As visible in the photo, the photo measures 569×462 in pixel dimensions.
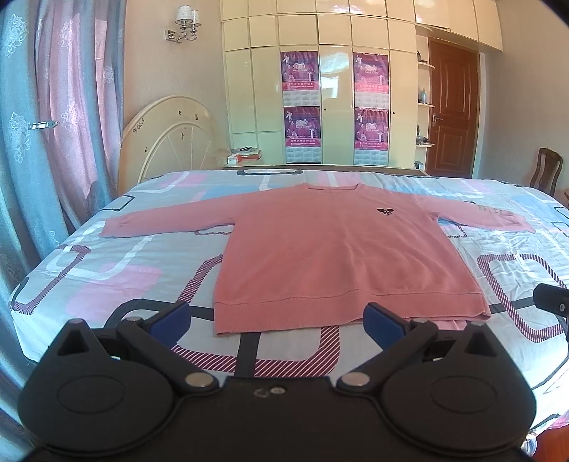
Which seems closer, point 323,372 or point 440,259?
point 323,372

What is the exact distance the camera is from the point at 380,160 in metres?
2.888

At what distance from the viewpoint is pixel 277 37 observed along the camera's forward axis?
7.438 feet

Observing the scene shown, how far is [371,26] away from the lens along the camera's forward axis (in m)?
2.072

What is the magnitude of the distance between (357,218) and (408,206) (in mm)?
194

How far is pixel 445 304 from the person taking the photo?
376 millimetres

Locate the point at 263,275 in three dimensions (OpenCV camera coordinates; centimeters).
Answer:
(-3.1, 6.2, 47.7)

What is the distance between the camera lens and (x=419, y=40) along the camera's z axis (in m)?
2.318

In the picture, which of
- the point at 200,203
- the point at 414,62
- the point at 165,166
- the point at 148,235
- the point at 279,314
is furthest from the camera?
the point at 414,62

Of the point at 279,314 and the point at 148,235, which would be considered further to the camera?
the point at 148,235

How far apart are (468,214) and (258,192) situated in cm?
67.9

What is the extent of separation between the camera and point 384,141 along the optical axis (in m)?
2.772

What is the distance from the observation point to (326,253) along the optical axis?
52.6cm

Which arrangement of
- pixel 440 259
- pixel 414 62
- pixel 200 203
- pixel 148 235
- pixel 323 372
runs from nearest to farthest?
pixel 323 372 → pixel 440 259 → pixel 148 235 → pixel 200 203 → pixel 414 62

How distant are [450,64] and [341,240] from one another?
3789 mm

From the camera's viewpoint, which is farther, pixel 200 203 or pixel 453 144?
pixel 453 144

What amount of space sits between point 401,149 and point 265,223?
2.821 meters

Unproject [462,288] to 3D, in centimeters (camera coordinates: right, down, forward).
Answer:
(34.0, 8.8, 40.1)

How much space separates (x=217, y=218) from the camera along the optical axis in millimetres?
696

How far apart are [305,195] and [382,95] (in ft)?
8.298

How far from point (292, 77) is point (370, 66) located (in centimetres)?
89.7

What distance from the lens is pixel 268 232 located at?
61.3 cm

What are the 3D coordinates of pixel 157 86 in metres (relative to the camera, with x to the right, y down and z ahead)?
(-0.823, -1.040, 1.404)
